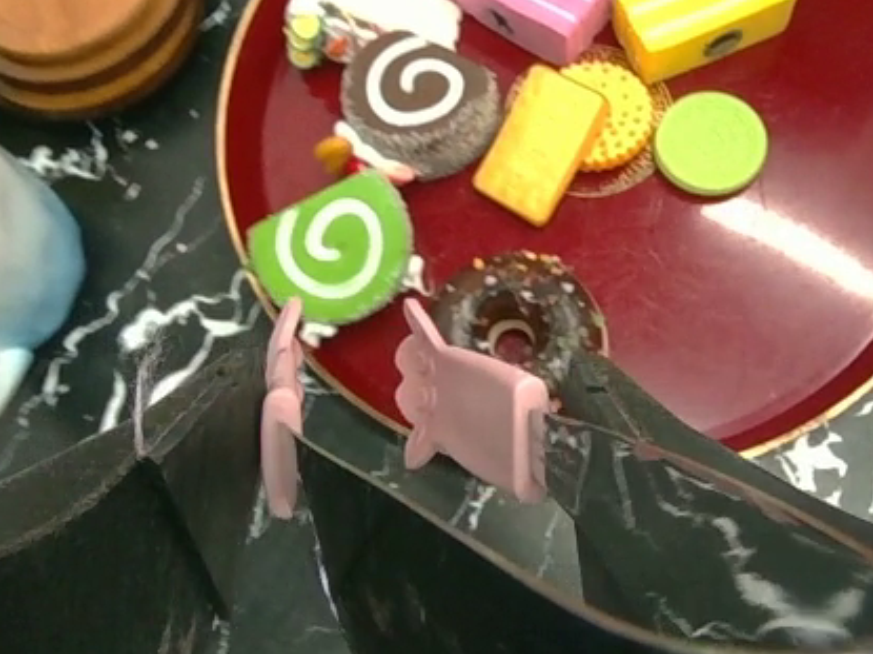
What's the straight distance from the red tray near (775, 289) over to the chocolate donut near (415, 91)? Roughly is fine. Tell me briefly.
Straight line: 6 inches.
